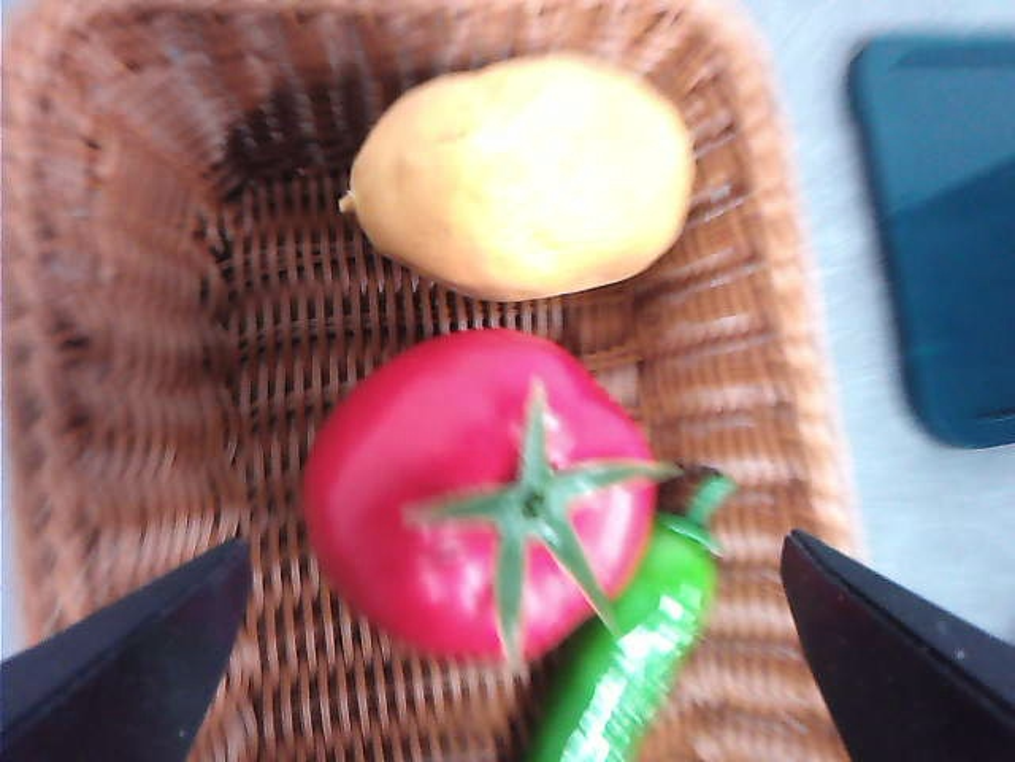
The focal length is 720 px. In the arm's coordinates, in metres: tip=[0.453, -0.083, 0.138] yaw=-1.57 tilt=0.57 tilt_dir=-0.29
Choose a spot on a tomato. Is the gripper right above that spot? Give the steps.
Tomato: at (468, 494)
Where the gripper would land: (501, 548)
Error right in the image ≈ -0.007 m
Error up in the image ≈ 0.011 m
Image right, in the arm's axes = (cos(yaw), sin(yaw)) = (cos(-1.57), sin(-1.57)) = (0.001, -1.000)
Image up, in the arm's axes = (-sin(yaw), cos(yaw)) = (1.000, 0.001)
Move = error right · image right + error up · image up = -0.007 · (0.001, -1.000) + 0.011 · (1.000, 0.001) = (0.011, 0.007) m
Goal = tip + move = (0.453, -0.083) + (0.011, 0.007) = (0.464, -0.076) m
Distance to move = √(0.011² + 0.007²) = 0.013 m
Lined up (within 0.02 m)? 0.013 < 0.02, so yes
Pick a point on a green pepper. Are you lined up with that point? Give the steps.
Green pepper: at (635, 643)
Where the gripper would land: (501, 548)
Error right in the image ≈ 0.043 m
Error up in the image ≈ -0.027 m
Image right, in the arm's axes = (cos(yaw), sin(yaw)) = (cos(-1.57), sin(-1.57)) = (0.001, -1.000)
Image up, in the arm's axes = (-sin(yaw), cos(yaw)) = (1.000, 0.001)
Move = error right · image right + error up · image up = 0.043 · (0.001, -1.000) + (-0.027) · (1.000, 0.001) = (-0.027, -0.043) m
Goal = tip + move = (0.453, -0.083) + (-0.027, -0.043) = (0.426, -0.126) m
Distance to move = √((-0.027)² + (-0.043)²) = 0.051 m
Lined up (within 0.02 m)? 0.051 ≥ 0.02, so no
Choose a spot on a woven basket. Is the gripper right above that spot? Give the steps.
Woven basket: at (145, 318)
Where the gripper would land: (501, 548)
Error right in the image ≈ -0.086 m
Error up in the image ≈ 0.057 m
Image right, in the arm's axes = (cos(yaw), sin(yaw)) = (cos(-1.57), sin(-1.57)) = (0.001, -1.000)
Image up, in the arm's axes = (-sin(yaw), cos(yaw)) = (1.000, 0.001)
Move = error right · image right + error up · image up = -0.086 · (0.001, -1.000) + 0.057 · (1.000, 0.001) = (0.057, 0.086) m
Goal = tip + move = (0.453, -0.083) + (0.057, 0.086) = (0.510, 0.003) m
Distance to move = √(0.057² + 0.086²) = 0.103 m
Lined up (within 0.02 m)? 0.103 ≥ 0.02, so no
